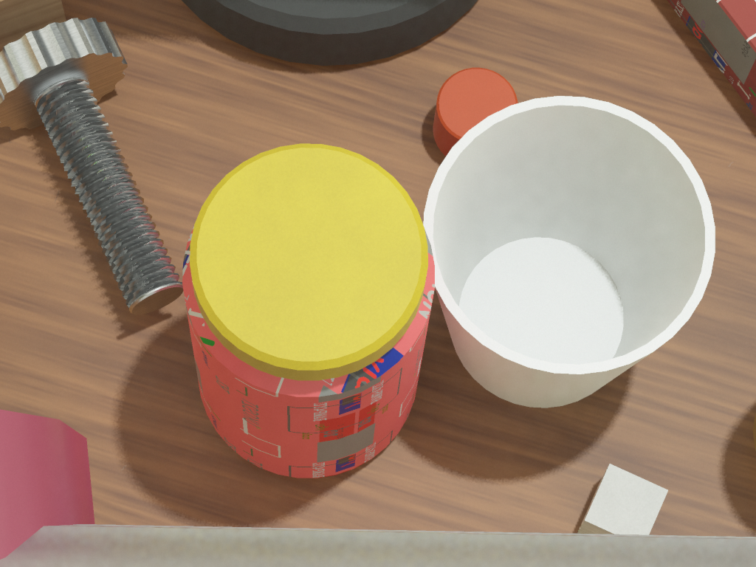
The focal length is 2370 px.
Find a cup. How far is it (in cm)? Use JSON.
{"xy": [565, 246], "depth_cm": 79.6}
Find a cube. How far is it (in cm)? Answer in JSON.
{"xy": [623, 504], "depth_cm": 75.4}
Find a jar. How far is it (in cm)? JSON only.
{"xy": [308, 308], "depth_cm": 65.5}
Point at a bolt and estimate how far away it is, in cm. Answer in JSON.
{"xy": [66, 102], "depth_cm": 77.6}
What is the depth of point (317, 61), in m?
0.81
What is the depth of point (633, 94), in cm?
81.8
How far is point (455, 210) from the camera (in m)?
0.74
